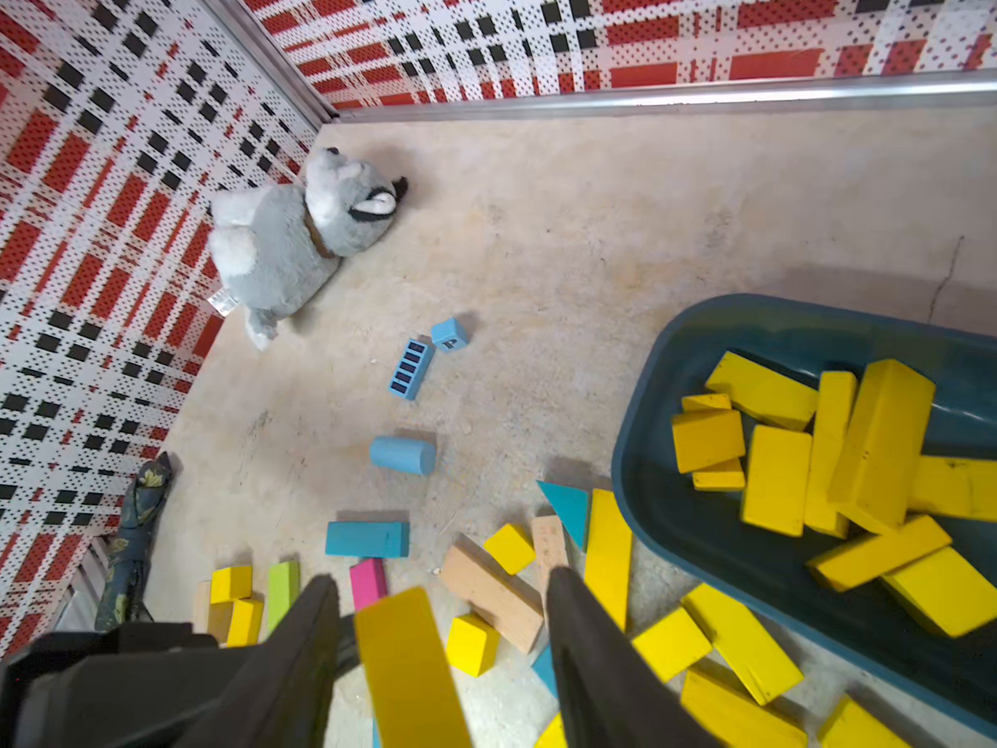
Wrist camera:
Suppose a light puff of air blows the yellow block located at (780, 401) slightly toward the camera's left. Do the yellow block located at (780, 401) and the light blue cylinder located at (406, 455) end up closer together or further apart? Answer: Closer together.
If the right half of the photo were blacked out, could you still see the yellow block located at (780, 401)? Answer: No.
